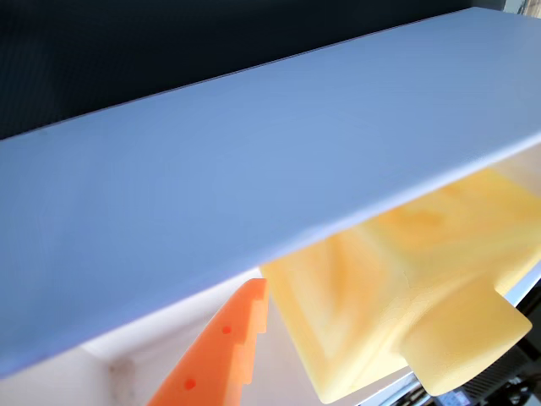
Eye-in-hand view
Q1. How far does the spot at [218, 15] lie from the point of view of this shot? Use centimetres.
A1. about 15 cm

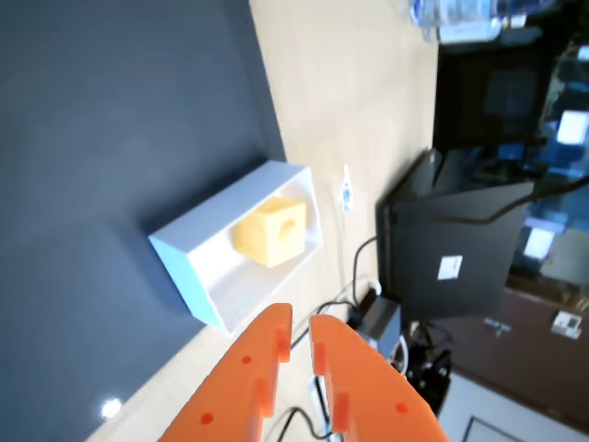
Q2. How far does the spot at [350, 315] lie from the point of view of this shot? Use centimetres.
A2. about 50 cm

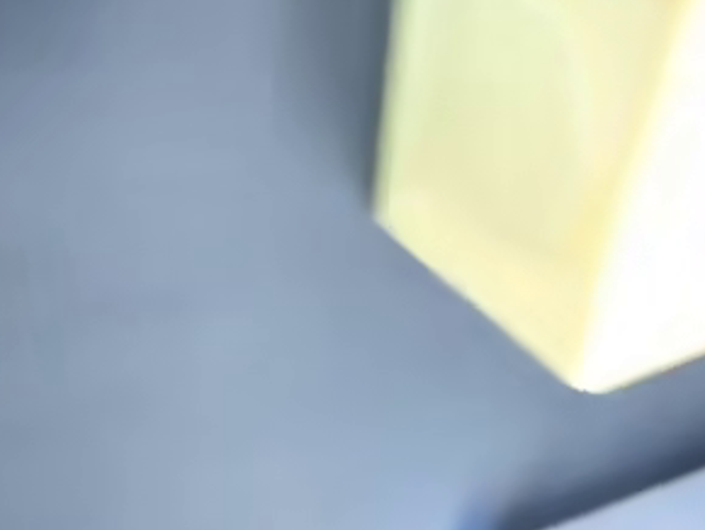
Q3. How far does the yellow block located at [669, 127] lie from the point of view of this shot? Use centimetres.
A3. about 13 cm

